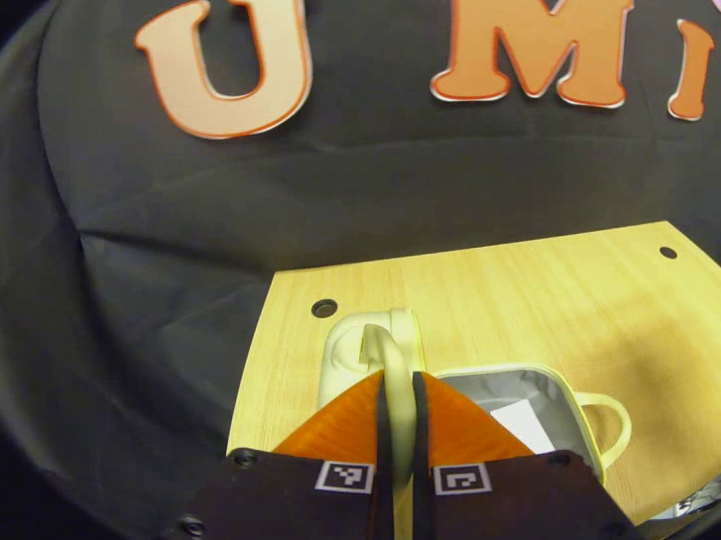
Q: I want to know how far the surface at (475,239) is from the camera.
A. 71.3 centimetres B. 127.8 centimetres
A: A. 71.3 centimetres
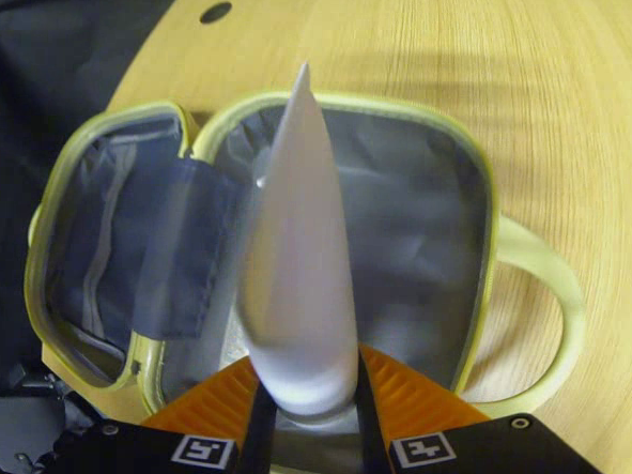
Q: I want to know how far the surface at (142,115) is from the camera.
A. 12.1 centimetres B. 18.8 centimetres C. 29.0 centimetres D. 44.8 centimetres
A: C. 29.0 centimetres
